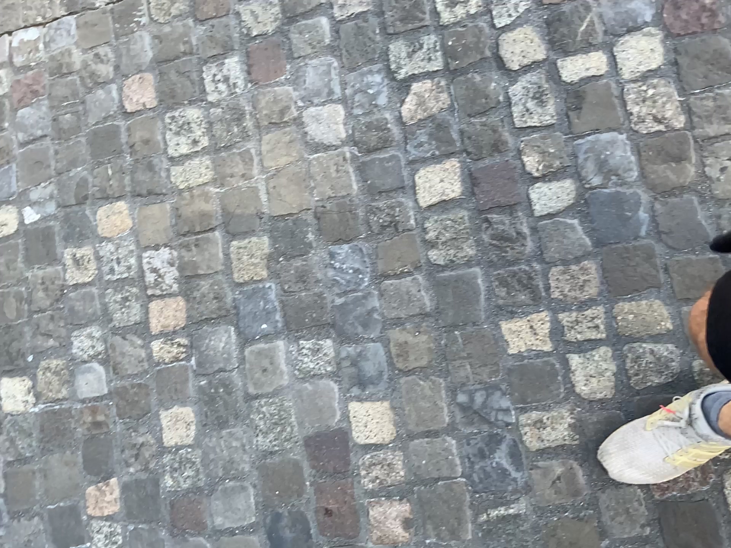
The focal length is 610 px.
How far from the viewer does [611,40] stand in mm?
1177

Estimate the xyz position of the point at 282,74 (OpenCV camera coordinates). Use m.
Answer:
(-0.18, -0.44, 1.35)

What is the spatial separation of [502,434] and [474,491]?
0.12 meters

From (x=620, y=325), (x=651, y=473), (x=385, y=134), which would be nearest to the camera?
(x=651, y=473)

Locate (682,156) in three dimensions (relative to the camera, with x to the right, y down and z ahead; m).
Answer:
(0.59, -0.21, 1.12)

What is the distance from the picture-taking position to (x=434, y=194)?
1223 millimetres

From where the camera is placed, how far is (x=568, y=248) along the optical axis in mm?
1145

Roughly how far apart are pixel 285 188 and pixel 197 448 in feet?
1.91

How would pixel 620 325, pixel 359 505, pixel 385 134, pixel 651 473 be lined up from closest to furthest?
1. pixel 651 473
2. pixel 620 325
3. pixel 359 505
4. pixel 385 134

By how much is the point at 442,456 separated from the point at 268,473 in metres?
0.36

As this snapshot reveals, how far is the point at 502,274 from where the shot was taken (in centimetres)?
117

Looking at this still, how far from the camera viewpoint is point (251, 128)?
135cm

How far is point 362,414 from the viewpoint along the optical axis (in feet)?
3.94

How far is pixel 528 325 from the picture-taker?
45.1 inches

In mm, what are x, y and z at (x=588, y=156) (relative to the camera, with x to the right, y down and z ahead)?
(428, -221, 1159)

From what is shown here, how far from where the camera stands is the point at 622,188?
1136mm

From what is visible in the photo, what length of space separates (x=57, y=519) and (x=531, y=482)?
1018 millimetres

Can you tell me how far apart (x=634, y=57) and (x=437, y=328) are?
644mm

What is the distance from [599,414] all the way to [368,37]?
2.93 ft

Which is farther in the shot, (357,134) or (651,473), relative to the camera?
(357,134)

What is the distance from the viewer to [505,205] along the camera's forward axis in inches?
46.8

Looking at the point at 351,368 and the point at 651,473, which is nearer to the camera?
the point at 651,473
